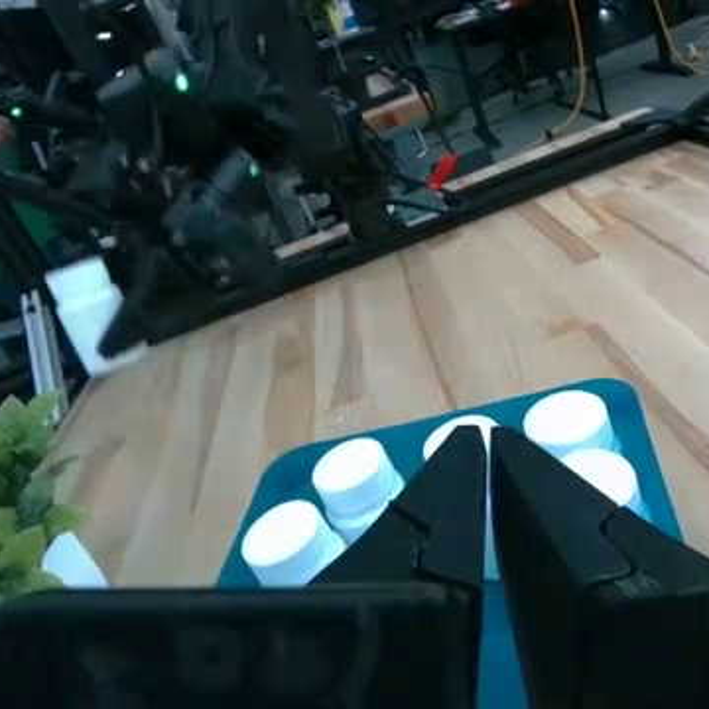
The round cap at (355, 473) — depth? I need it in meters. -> 0.286 m
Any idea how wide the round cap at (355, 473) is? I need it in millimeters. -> 35 mm
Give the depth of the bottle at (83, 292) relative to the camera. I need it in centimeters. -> 41.8 cm
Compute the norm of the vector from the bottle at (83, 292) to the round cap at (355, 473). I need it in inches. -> 10.0 in
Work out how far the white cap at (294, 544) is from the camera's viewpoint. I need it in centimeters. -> 26.1 cm
